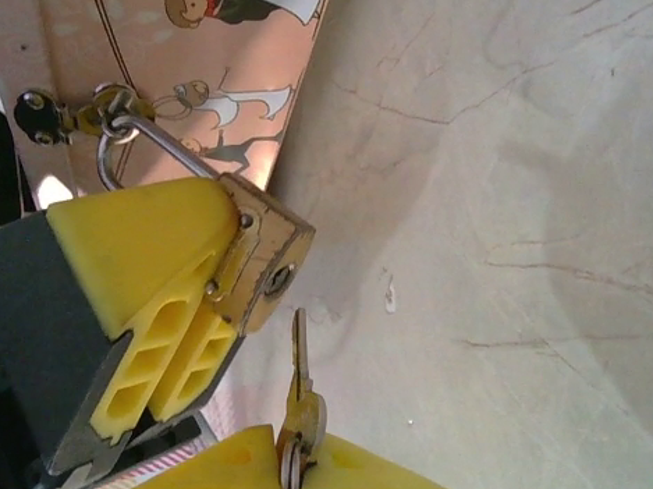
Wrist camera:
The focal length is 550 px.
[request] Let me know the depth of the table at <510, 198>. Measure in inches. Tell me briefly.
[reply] Depth: 4.3 in.
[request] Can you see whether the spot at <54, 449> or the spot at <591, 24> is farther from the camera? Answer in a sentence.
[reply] The spot at <54, 449> is the more distant one.
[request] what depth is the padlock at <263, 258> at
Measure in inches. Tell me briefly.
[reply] About 4.8 in.
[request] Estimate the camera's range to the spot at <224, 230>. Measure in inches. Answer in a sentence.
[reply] That's 4.7 in.
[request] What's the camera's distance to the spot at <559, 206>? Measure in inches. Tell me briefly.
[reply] Maybe 3.9 in.
